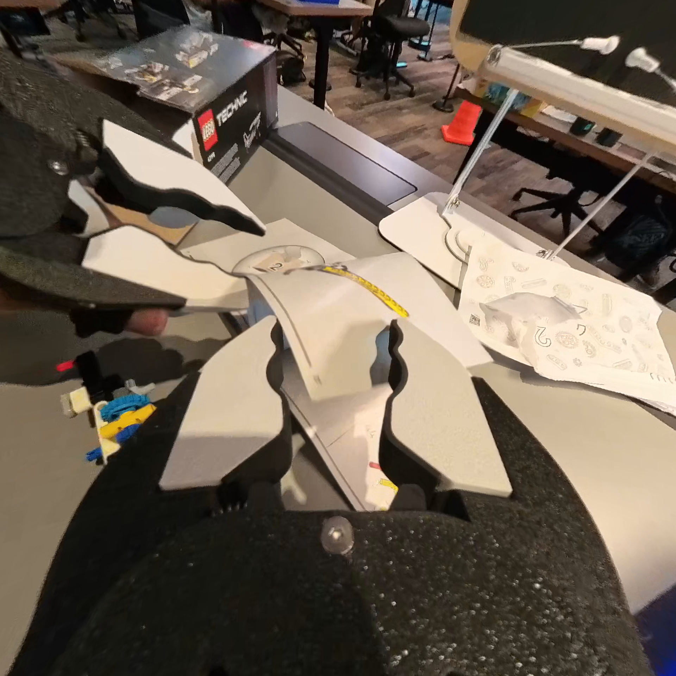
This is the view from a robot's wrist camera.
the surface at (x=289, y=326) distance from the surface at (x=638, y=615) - 28 cm
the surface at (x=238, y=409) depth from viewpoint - 8 cm
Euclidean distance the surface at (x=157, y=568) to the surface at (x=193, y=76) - 44 cm
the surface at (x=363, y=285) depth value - 15 cm
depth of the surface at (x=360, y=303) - 14 cm
